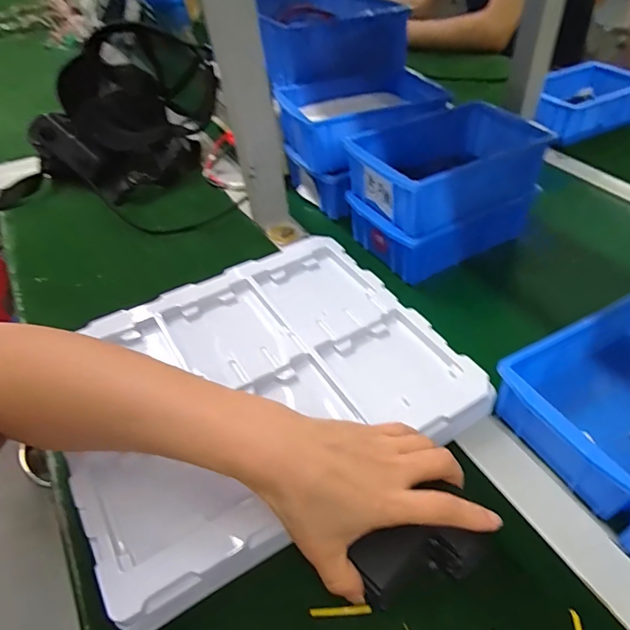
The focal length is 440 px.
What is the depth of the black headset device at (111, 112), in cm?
69.9
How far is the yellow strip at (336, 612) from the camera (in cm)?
29.5
